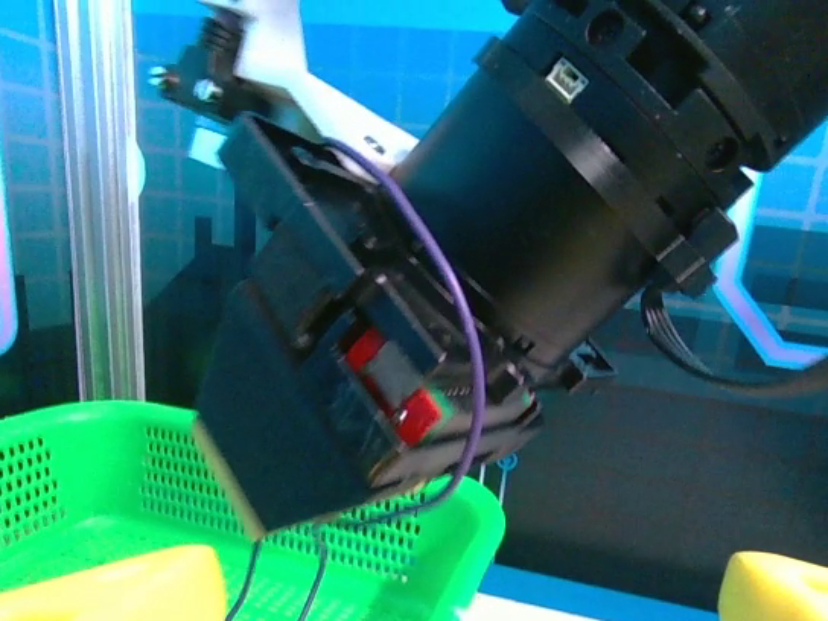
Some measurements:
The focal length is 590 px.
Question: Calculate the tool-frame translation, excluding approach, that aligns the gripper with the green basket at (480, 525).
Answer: right 0.6 centimetres / down 18.6 centimetres

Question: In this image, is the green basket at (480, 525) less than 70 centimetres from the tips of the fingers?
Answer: yes

